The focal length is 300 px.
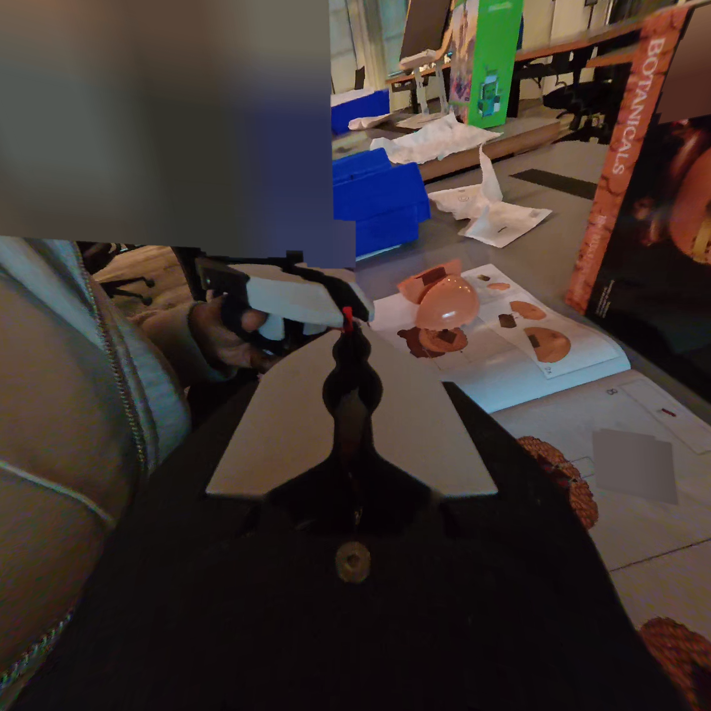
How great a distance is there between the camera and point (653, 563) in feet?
0.47

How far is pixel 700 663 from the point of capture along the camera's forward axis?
0.396 ft

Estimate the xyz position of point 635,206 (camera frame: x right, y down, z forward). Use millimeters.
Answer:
(187, -100, 199)

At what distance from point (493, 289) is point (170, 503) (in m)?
0.34

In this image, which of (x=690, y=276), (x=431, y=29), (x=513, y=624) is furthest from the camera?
(x=431, y=29)

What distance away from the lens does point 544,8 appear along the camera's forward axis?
416.1 centimetres

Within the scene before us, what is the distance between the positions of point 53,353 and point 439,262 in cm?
38.6

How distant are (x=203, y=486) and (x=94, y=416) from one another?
6.80 inches

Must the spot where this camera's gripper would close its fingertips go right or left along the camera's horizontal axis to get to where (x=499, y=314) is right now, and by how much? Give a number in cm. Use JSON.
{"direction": "right", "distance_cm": 14.5}

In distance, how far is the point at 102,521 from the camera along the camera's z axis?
0.17 m

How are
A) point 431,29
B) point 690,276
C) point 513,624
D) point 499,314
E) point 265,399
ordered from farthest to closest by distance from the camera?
point 431,29 → point 499,314 → point 690,276 → point 265,399 → point 513,624

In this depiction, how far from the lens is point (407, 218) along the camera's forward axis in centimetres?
41.9

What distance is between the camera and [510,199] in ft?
1.62

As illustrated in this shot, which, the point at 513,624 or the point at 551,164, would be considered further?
the point at 551,164

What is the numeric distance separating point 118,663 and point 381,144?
84.7 cm

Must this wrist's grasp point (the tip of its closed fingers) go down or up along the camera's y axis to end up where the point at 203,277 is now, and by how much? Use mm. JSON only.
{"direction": "up", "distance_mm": 35}

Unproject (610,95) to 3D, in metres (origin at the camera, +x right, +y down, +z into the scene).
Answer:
(1.464, -1.493, 1.715)

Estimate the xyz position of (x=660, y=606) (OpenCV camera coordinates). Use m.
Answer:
(0.137, 0.113, 0.134)

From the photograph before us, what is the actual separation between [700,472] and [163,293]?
9.471ft

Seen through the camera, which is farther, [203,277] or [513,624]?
[203,277]

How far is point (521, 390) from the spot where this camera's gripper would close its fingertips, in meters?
0.15

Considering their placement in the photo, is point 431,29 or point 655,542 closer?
point 655,542

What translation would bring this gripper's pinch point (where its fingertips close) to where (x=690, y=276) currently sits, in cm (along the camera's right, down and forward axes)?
(20.4, -3.8, 3.7)

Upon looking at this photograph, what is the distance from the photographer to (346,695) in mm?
37

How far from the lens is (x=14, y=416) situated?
5.85 inches

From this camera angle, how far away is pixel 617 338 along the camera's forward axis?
9.64 inches

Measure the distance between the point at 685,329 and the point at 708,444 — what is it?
0.234 feet
